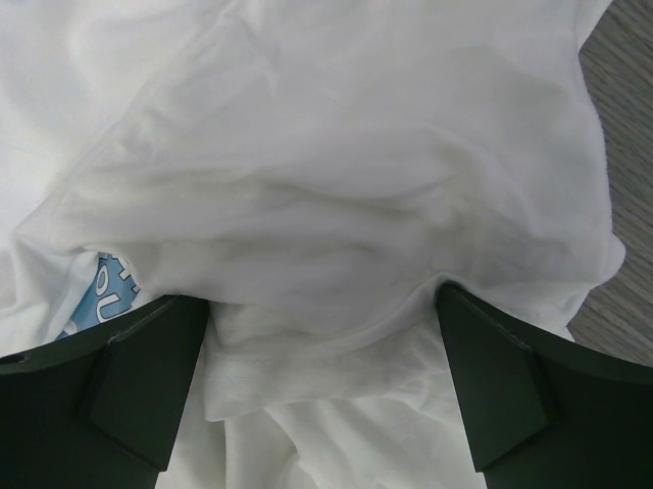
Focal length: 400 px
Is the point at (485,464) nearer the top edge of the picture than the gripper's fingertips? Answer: no
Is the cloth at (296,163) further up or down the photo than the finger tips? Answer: up
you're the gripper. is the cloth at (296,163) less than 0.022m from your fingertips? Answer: no
